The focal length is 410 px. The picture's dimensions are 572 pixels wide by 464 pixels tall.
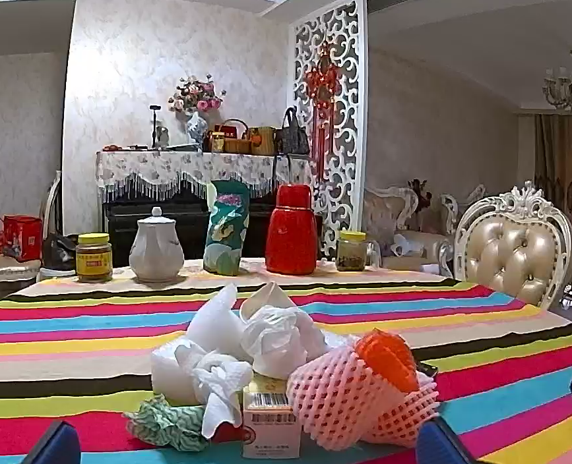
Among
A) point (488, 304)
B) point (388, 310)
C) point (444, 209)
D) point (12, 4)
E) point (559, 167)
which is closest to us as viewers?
point (388, 310)

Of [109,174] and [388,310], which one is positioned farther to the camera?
[109,174]

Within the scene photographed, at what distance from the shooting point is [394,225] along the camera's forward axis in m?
3.753

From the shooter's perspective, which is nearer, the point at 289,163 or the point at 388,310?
the point at 388,310

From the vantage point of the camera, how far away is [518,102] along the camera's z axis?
4.915 metres

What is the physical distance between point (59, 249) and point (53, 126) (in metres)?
1.619

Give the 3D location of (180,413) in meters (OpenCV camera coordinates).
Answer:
(-0.092, 0.158, 0.322)

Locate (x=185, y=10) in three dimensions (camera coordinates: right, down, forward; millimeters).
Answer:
(-744, -1816, 2850)

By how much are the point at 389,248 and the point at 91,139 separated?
247.2cm

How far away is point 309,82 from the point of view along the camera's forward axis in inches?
122.87

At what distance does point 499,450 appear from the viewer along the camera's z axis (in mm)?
325

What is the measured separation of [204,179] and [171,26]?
132.0 cm

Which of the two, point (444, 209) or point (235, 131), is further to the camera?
point (444, 209)

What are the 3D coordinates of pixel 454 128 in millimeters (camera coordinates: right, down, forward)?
(2014, -1305, 4508)

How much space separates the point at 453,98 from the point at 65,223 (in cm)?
433.2

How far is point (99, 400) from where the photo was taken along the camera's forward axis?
0.379 meters

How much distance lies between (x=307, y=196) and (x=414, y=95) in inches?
143.98

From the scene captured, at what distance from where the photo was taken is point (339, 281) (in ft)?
3.325

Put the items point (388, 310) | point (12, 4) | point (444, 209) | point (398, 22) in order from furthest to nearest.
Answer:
point (444, 209), point (398, 22), point (12, 4), point (388, 310)

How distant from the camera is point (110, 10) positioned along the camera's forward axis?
255.8cm

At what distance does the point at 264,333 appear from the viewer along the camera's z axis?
355 mm

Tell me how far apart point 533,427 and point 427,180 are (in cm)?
423.1

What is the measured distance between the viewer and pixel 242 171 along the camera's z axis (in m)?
2.899
